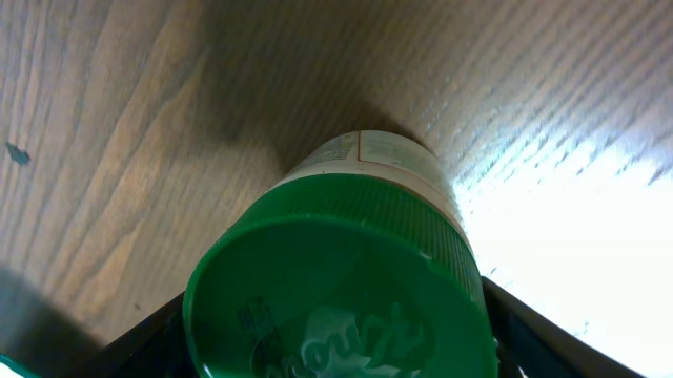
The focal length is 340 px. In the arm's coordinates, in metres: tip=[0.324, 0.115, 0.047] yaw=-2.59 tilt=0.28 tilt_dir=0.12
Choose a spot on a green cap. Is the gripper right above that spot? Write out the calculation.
Green cap: pixel (332, 293)
Going straight down, the gripper lands at: (369, 226)
Error right in the picture ≈ 0.007 m, ignoring height (the point only appears left of the landing spot because of the viewpoint)
Error up in the picture ≈ 0.023 m, ignoring height (the point only appears below the landing spot because of the viewpoint)
Picture right, in the arm's axes = (cos(yaw), sin(yaw)) = (cos(-2.59), sin(-2.59)) = (-0.852, -0.524)
Picture up, in the arm's axes = (-sin(yaw), cos(yaw)) = (0.524, -0.852)
Move = error right · picture right + error up · picture up = 0.007 · (-0.852, -0.524) + 0.023 · (0.524, -0.852) = (0.006, -0.023) m
Target = tip + move = (0.324, 0.115) + (0.006, -0.023) = (0.330, 0.092) m
Distance to move = √(0.006² + (-0.023)²) = 0.024 m
Lined up (within 0.02 m)? 0.024 ≥ 0.02, so no
